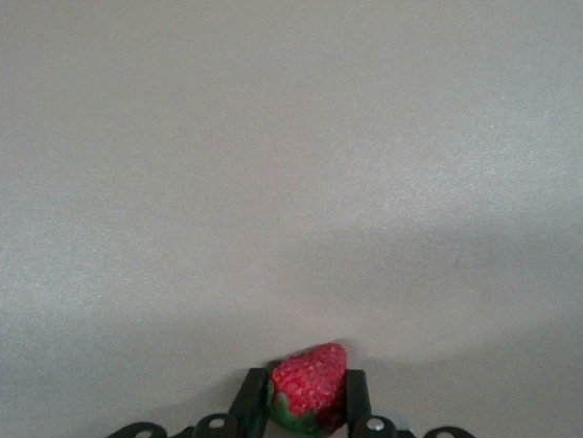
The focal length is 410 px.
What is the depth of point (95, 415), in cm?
15.5
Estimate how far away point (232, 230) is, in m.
0.16
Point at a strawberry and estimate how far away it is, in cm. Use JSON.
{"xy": [305, 386], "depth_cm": 13.8}
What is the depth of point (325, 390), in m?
0.14
